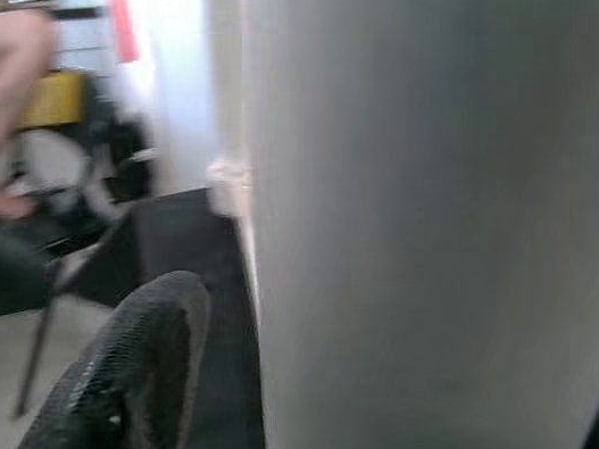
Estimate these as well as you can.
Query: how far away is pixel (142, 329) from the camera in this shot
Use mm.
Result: 70
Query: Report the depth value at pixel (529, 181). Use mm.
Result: 37
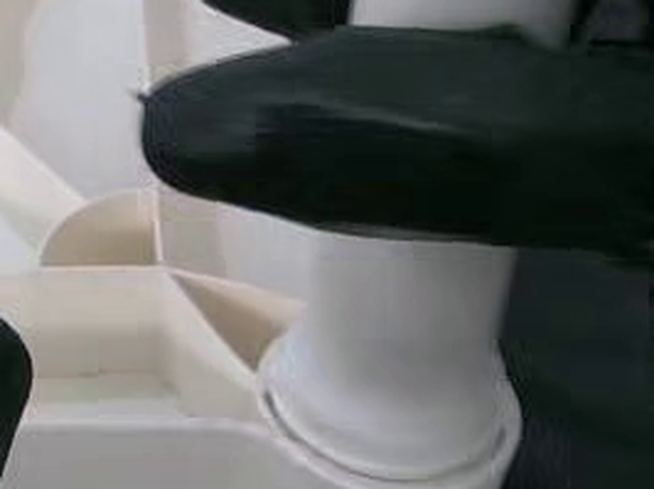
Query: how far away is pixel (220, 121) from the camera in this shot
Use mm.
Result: 118
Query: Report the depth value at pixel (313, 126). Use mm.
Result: 117
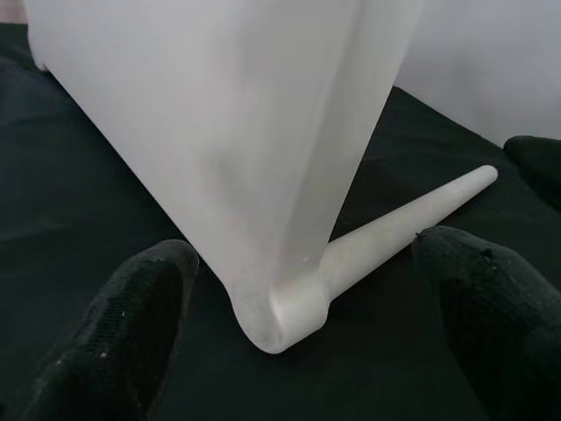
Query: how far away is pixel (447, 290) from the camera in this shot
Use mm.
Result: 80
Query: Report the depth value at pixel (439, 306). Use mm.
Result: 85
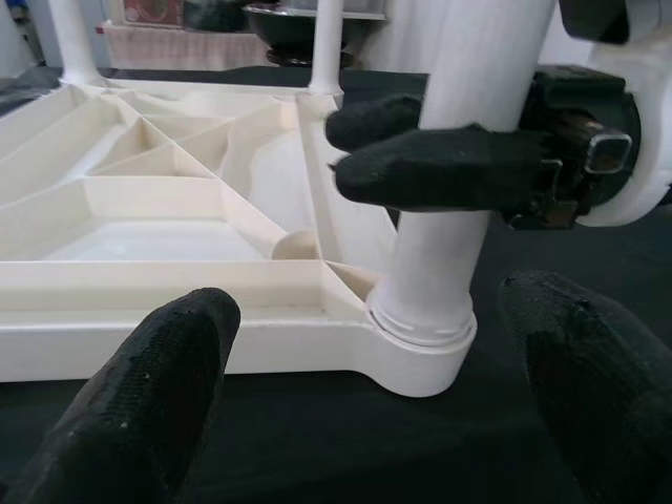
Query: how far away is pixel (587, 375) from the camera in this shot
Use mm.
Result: 70
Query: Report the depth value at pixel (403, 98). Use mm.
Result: 200
